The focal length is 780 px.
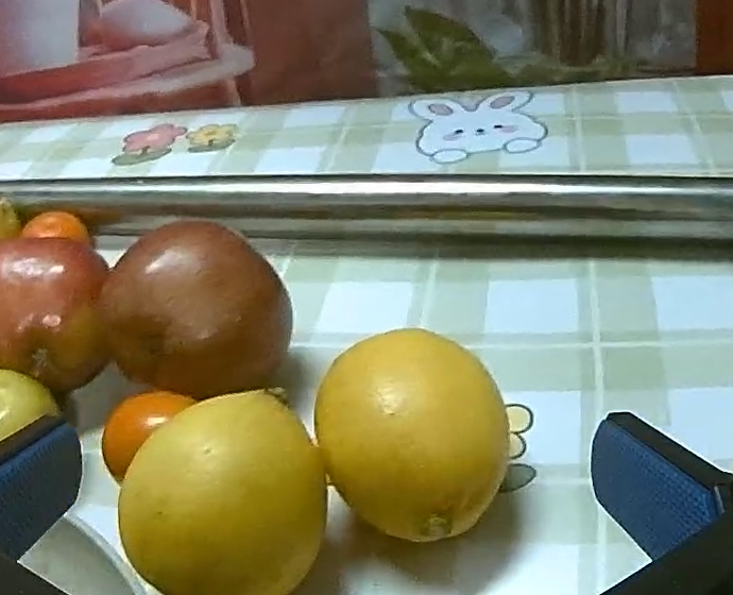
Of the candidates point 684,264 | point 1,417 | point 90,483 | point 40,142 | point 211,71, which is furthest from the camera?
point 211,71

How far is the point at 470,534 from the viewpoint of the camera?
228 mm

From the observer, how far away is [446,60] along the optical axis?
2.200ft

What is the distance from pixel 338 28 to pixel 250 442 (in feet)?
1.762

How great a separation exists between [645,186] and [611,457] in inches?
8.08

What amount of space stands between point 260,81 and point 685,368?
0.536m

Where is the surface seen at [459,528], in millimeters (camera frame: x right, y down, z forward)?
(25, 63, 209)

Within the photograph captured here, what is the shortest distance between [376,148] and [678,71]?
1.161 feet

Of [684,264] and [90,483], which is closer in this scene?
[90,483]

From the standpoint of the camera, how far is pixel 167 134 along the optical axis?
48.8 cm

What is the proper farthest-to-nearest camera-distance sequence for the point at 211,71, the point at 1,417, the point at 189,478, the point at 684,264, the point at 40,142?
the point at 211,71 → the point at 40,142 → the point at 684,264 → the point at 1,417 → the point at 189,478

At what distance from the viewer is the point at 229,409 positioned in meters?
0.208

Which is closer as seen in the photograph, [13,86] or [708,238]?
[708,238]

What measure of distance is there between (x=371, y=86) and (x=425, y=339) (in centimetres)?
51.5

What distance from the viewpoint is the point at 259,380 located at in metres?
0.271

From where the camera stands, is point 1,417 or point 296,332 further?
point 296,332

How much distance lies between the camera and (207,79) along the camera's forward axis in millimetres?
705

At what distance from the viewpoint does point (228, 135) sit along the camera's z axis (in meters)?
0.470

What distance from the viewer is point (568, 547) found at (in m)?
0.218

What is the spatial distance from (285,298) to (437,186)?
0.094 m

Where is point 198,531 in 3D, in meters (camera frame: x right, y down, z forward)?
(-0.041, 0.059, 0.190)

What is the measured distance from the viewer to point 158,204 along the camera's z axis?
14.47 inches

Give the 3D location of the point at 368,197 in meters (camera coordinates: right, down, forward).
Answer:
(0.001, -0.043, 0.339)
